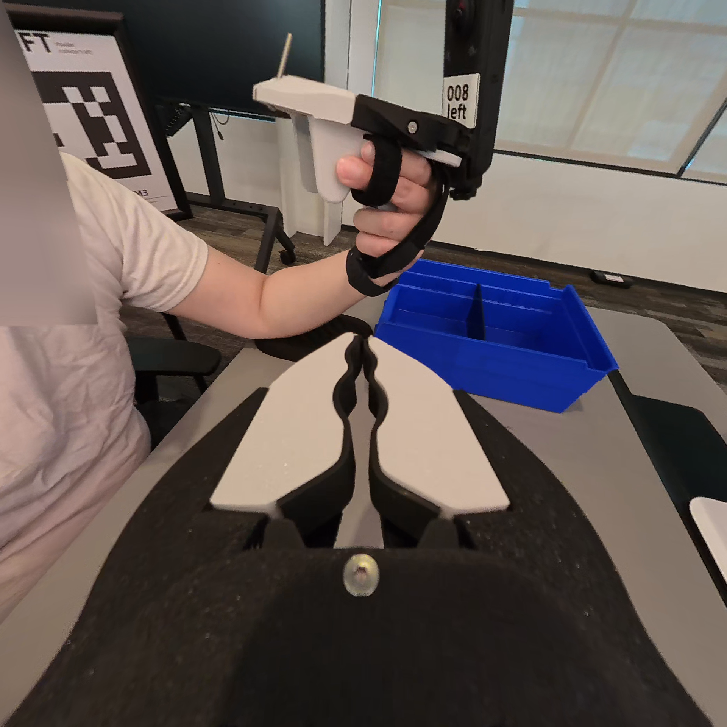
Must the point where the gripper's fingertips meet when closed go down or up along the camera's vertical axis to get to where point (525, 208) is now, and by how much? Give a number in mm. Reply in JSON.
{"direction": "up", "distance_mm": 1223}

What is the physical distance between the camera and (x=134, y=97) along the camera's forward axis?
1.781 feet

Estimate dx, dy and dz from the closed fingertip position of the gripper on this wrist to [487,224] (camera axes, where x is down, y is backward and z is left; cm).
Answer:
(-115.6, -241.3, -104.0)

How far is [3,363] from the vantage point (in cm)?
26.6

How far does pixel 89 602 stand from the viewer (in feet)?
0.159

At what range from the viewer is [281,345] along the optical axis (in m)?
0.462

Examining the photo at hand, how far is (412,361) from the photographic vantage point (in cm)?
10.7

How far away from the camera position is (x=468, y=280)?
53.3 cm

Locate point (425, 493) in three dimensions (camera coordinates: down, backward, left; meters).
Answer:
(0.028, -0.065, -0.013)

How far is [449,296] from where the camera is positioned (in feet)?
1.812

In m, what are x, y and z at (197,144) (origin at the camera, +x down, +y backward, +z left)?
(-1.845, -2.574, 1.404)

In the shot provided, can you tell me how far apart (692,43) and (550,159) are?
2.678 feet

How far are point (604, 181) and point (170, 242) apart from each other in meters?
2.963

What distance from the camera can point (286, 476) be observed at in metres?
0.068

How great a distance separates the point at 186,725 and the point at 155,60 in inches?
78.80

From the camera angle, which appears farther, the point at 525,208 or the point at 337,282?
the point at 525,208

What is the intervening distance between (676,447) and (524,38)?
272.1 centimetres

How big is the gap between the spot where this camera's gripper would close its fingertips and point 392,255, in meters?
0.135

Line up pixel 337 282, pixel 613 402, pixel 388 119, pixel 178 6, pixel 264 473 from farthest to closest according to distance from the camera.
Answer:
pixel 178 6, pixel 613 402, pixel 337 282, pixel 388 119, pixel 264 473

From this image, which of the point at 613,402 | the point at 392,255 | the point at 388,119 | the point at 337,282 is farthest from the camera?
the point at 613,402

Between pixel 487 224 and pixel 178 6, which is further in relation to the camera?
pixel 487 224

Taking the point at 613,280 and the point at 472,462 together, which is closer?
the point at 472,462

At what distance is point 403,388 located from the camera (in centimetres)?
9.4

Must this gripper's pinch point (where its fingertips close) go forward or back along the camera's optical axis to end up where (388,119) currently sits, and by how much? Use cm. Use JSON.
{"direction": "forward", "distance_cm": 3.9}

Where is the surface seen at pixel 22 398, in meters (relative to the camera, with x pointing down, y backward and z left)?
(0.031, -0.276, 0.308)

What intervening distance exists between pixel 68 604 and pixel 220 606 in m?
0.325

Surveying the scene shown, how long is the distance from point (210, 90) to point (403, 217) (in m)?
1.663
